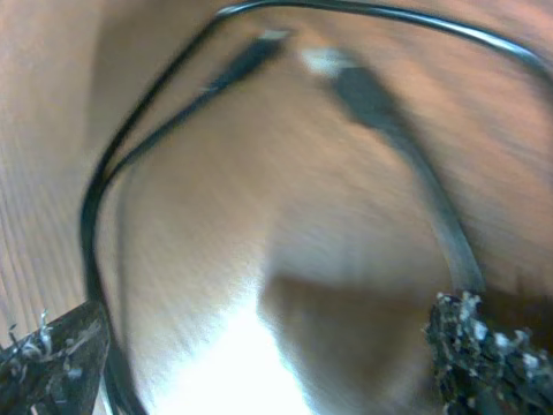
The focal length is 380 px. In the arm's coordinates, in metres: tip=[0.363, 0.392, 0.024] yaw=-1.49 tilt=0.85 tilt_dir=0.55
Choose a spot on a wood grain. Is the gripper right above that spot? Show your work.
Wood grain: at (277, 274)
Going straight down, the gripper lands at: (300, 339)
Error right in the image ≈ -0.008 m
Error up in the image ≈ 0.021 m
Image right, in the arm's axes = (cos(yaw), sin(yaw)) = (cos(-1.49), sin(-1.49)) = (0.081, -0.997)
Image up, in the arm's axes = (-sin(yaw), cos(yaw)) = (0.997, 0.081)
Move = error right × image right + error up × image up = -0.008 × (0.081, -0.997) + 0.021 × (0.997, 0.081) = (0.020, 0.010) m
Target = tip + move = (0.363, 0.392) + (0.020, 0.010) = (0.383, 0.402) m
Length of the move = √(0.020² + 0.010²) = 0.022 m
Lined up (within 0.02 m)? 0.022 ≥ 0.02, so no
